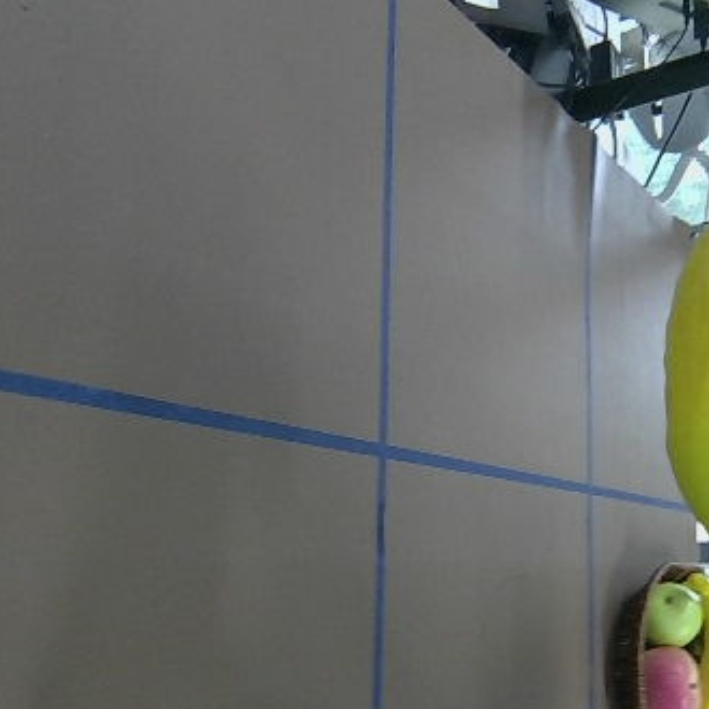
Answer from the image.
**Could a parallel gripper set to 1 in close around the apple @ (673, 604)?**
No.

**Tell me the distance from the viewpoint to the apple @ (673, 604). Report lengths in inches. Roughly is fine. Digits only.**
44

